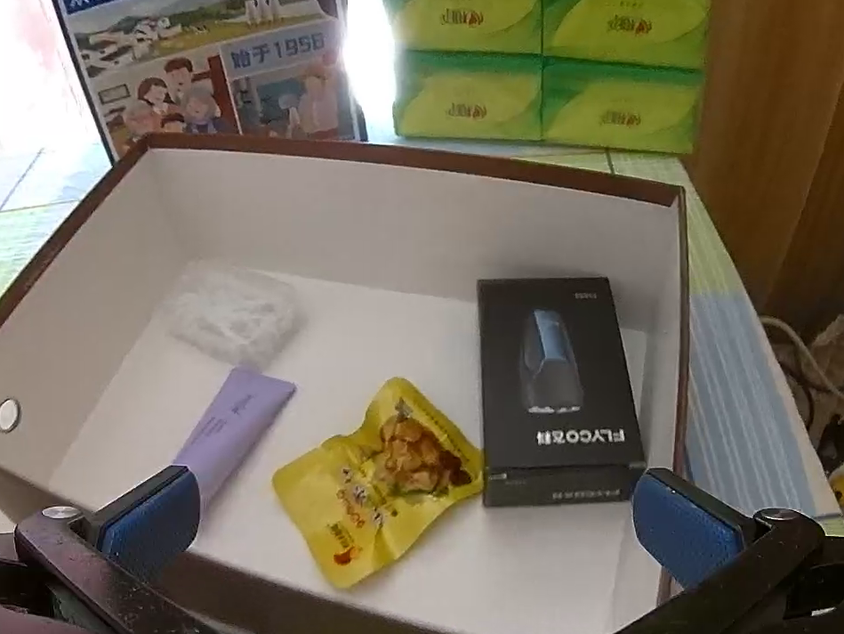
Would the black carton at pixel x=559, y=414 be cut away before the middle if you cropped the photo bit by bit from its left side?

No

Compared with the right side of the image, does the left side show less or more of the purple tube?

More

